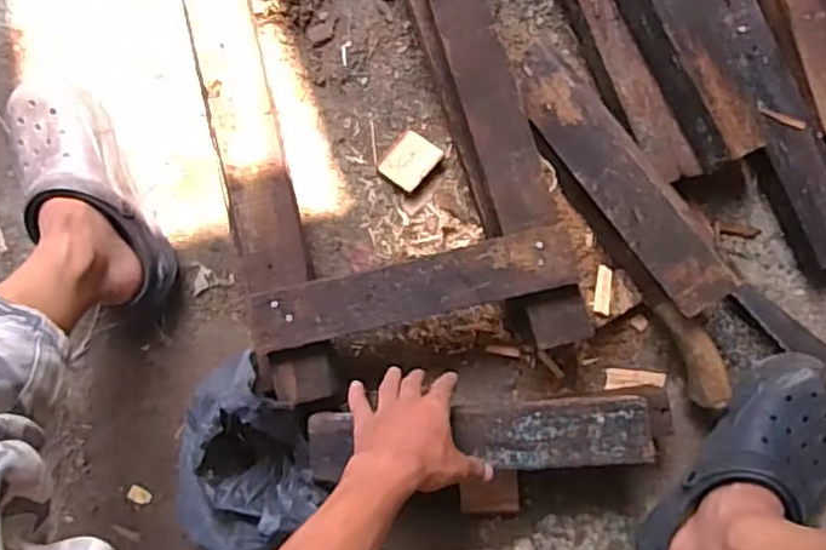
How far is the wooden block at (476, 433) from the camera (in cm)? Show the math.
Endpoints: (308, 450), (652, 428)
Physical span ≈ 32.7 cm
Span in the image = √((652 − 308)² + (450 − 428)²) = 345 px
Focal length ≈ 690 px
Depth = focal length × physical span ÷ span in the image = 690 × 32.7 ÷ 345 = 65.4 cm
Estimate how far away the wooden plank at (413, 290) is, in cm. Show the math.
Endpoints: (252, 324), (573, 251)
Physical span ≈ 31.7 cm
Span in the image = √((573 − 252)² + (324 − 251)²) = 329 px
Depth = focal length × physical span ÷ span in the image = 690 × 31.7 ÷ 329 = 66.5 cm
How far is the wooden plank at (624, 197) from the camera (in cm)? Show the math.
Endpoints: (522, 58), (718, 303)
Physical span ≈ 32.2 cm
Span in the image = √((718 − 522)² + (303 − 58)²) = 314 px
Depth = focal length × physical span ÷ span in the image = 690 × 32.2 ÷ 314 = 70.8 cm
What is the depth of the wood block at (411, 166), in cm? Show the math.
Endpoints: (428, 140), (390, 182)
Physical span ≈ 6.4 cm
Span in the image = √((428 − 390)² + (182 − 140)²) = 57 px
Depth = focal length × physical span ÷ span in the image = 690 × 6.4 ÷ 57 = 77.5 cm
